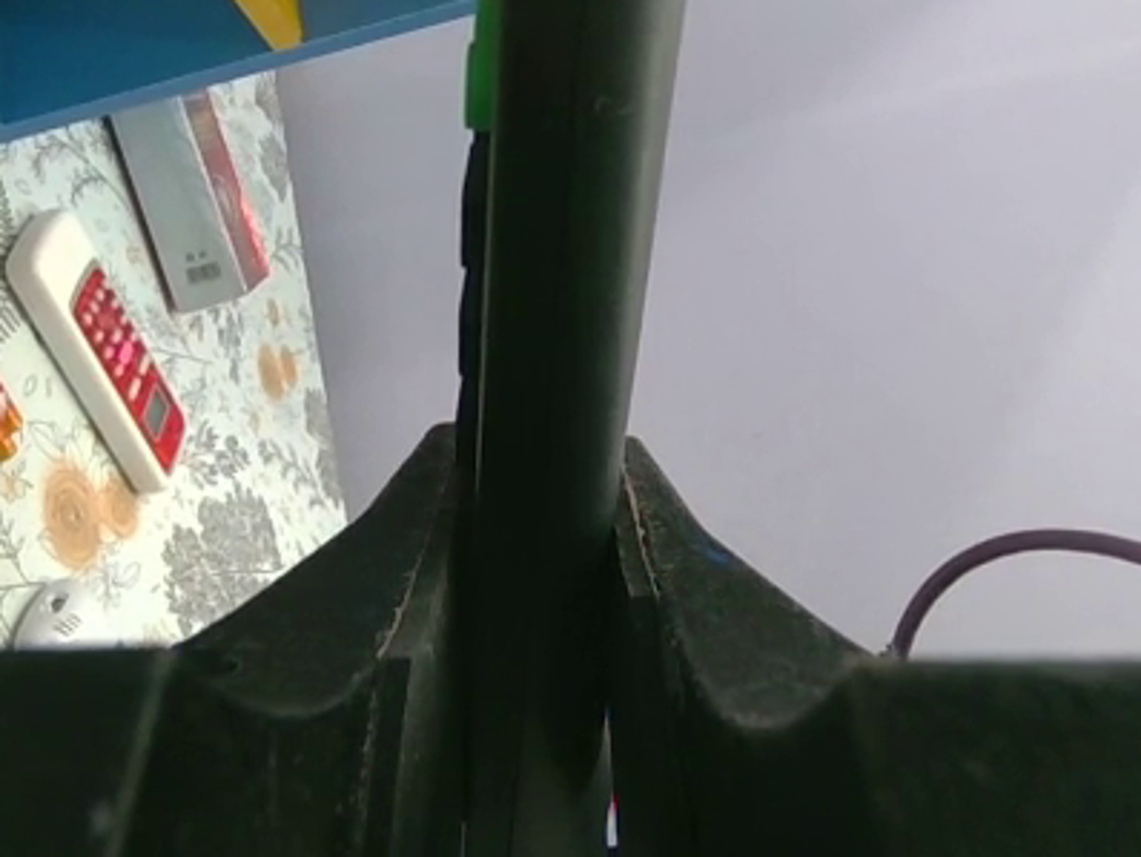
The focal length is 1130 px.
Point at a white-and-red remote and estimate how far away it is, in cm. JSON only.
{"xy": [53, 270], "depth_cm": 46.3}
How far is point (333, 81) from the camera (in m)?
0.96
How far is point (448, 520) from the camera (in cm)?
10.7
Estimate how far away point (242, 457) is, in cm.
66.0
